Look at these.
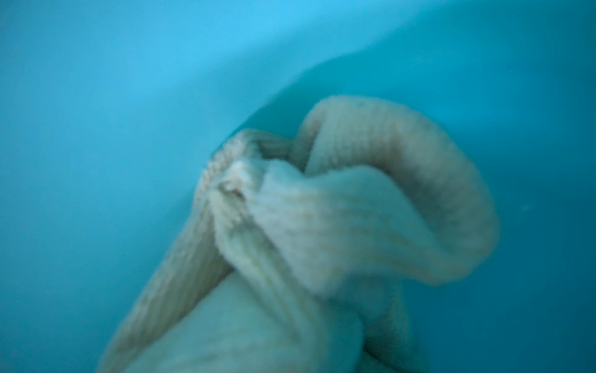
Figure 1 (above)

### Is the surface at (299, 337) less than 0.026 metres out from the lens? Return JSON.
{"result": false}

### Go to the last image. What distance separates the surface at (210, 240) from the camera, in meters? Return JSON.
{"result_m": 0.068}

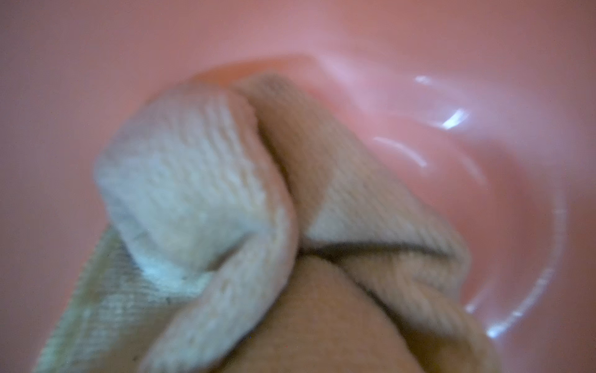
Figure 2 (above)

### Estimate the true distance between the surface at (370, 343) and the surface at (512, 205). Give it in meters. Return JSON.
{"result_m": 0.106}

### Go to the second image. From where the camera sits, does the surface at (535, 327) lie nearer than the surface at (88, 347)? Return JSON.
{"result": false}

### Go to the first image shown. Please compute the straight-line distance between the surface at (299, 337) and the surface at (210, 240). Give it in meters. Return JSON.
{"result_m": 0.039}

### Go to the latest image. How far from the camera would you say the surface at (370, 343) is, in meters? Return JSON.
{"result_m": 0.067}

